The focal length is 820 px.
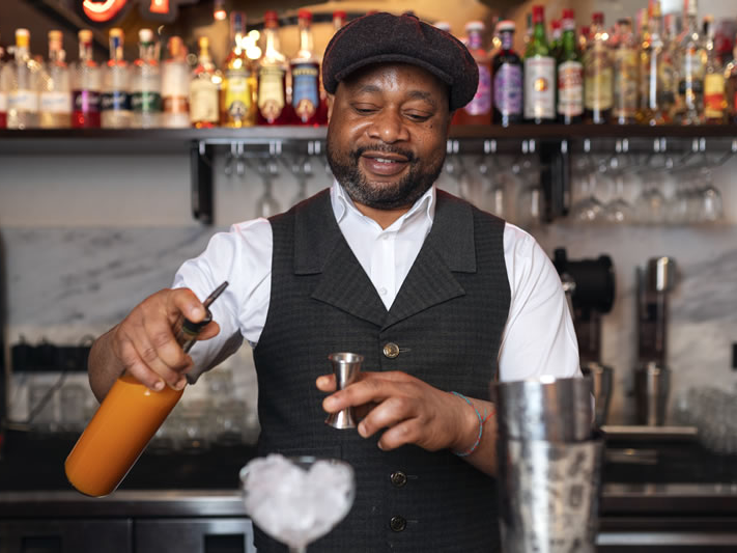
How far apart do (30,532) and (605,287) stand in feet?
5.62

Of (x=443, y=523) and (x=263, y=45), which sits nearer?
(x=443, y=523)

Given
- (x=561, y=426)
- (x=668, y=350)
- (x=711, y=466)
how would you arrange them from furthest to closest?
(x=668, y=350)
(x=711, y=466)
(x=561, y=426)

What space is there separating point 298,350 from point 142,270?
4.82 feet

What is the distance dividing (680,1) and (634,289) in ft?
3.09

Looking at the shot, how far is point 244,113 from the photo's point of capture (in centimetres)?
235

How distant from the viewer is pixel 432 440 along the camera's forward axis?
97 centimetres

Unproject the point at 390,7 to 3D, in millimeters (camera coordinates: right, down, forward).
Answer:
(71, -874, 2675)

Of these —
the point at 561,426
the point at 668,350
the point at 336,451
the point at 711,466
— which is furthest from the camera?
the point at 668,350

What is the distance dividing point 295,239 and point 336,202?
0.37 feet

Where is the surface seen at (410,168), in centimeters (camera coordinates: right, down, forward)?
(7, -18, 140)

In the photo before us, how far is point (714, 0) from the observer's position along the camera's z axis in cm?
264

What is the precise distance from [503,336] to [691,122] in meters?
1.28

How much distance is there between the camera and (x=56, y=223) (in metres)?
2.72

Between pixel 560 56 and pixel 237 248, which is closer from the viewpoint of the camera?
pixel 237 248

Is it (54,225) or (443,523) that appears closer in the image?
(443,523)

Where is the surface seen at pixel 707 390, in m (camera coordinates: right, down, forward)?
(1.06, 0.36, 2.55)

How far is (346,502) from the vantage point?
0.70 m

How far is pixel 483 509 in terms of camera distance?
141 cm

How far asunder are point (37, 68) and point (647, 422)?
83.6 inches

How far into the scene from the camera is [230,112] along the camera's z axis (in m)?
2.36

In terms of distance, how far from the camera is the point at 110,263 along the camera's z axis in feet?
8.89

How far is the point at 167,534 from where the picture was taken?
6.67 ft
